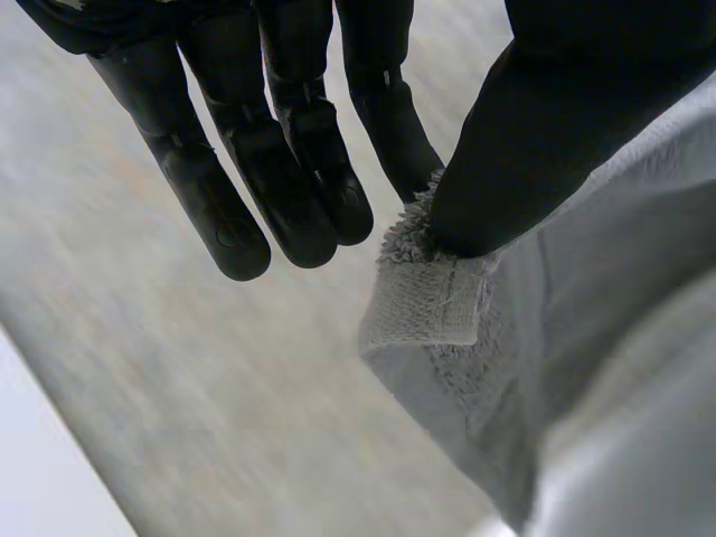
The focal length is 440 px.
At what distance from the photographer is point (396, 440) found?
1.642 ft

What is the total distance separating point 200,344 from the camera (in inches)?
20.26

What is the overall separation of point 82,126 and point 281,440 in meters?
0.459

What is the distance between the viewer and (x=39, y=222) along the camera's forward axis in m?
0.532

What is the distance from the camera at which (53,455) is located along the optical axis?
18.28 inches

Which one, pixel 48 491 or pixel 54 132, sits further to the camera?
pixel 54 132

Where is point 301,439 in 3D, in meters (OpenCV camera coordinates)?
(-0.066, 0.191, 0.501)

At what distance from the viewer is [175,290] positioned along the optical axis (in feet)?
1.714

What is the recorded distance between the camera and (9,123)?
1.796ft

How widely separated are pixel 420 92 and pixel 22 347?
22.49 inches

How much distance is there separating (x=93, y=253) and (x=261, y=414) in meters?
0.281

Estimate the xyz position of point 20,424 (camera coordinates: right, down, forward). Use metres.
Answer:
(-0.359, 0.162, 0.462)

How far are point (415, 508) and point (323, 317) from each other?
0.239 m

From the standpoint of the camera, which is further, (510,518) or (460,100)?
(460,100)

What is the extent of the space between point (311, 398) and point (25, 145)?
47.5 cm

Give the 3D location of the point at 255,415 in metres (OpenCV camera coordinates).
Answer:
(-0.119, 0.165, 0.504)

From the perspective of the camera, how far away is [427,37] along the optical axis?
56.4 centimetres

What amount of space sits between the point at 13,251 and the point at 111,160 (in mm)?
159

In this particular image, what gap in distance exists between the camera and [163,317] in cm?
51.9

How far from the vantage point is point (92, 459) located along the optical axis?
49.9cm
